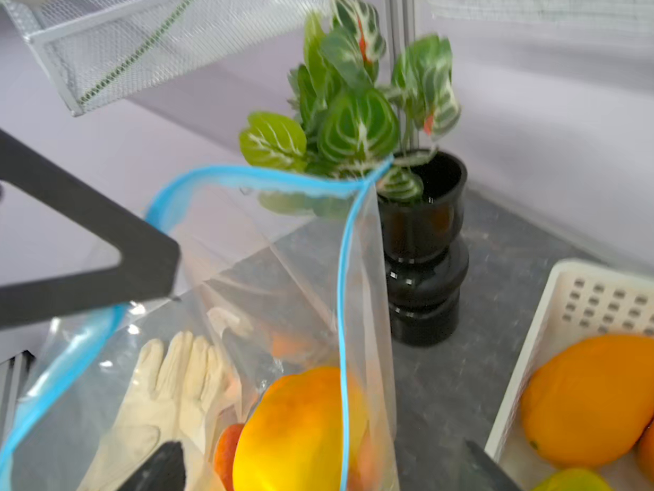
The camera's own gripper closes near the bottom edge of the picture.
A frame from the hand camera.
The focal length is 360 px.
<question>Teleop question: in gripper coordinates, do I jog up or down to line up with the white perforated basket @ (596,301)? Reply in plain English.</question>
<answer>To aim directly at the white perforated basket @ (596,301), the end effector must shift, in its own frame, down.</answer>
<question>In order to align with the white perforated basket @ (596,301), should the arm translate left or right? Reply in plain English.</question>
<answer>From the hand's current position, the white perforated basket @ (596,301) is to the right.</answer>
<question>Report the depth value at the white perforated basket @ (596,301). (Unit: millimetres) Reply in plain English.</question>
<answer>In this image, the depth of the white perforated basket @ (596,301) is roughly 331 mm.</answer>
